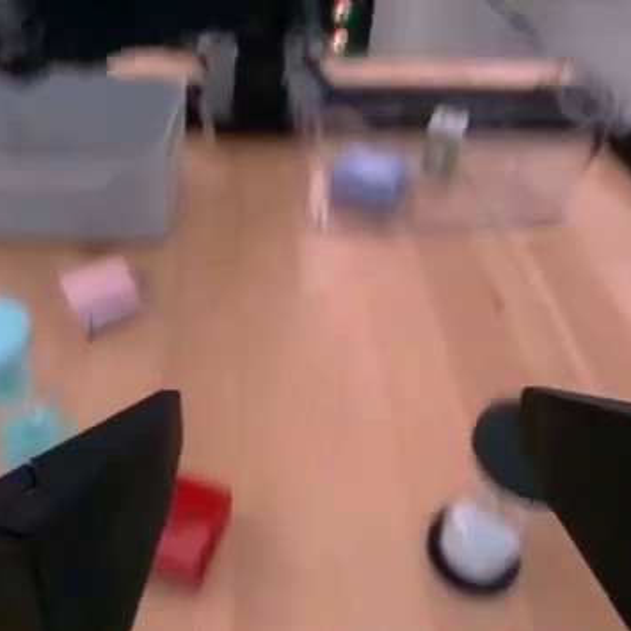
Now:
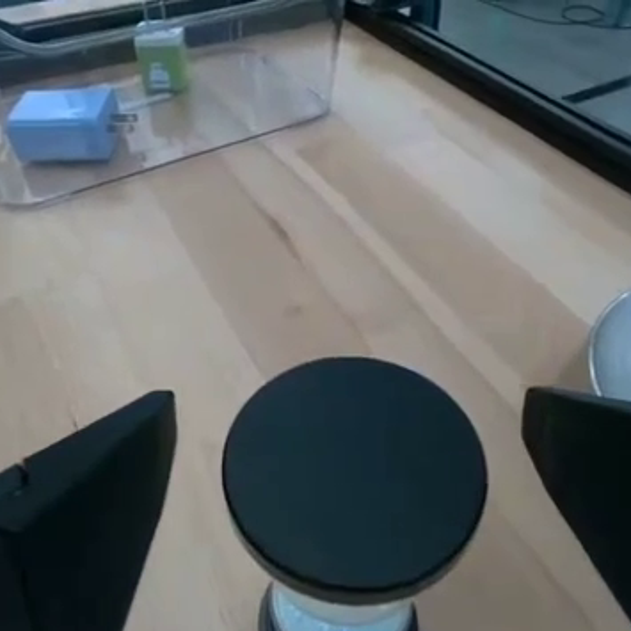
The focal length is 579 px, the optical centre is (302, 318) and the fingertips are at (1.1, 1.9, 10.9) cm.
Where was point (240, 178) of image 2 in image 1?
[478, 253]
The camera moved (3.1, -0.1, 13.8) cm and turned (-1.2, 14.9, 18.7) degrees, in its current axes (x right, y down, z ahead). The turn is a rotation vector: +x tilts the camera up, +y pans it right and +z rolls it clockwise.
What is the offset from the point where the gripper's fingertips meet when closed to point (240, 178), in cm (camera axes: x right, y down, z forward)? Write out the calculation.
In image 1: (478, 253)
Lens distortion: small
With the camera's turn undone = (478, 253) rotated by (1.2, -14.9, -18.7) degrees = (295, 216)
Parallax in x = 295 - 240 = 55 px
Pixels from centre = 295 - 302 = -7 px
Depth = (focal length * move right - pixels from centre * move ahead) / parallax = (579 * 3.1 - (-7) * 13.8) / 55 = (1794.9 - (-96.6)) / 55 = 1891.5 / 55 = 34.4 cm
Right of the camera = (x - centre x) * depth / focal length = (240 - 302) * 34.4 / 579 = -3.7 cm
Down from the camera = (y - centre y) * depth / focal length = (178 - 318) * 34.4 / 579 = -8.3 cm
From the fingertips = (right, down, depth) - fingertips = (-3.7, -8.3, 34.4) - (1.1, 1.9, 10.9) = (-4.8, -10.2, 23.5) cm
Between the fingers? no
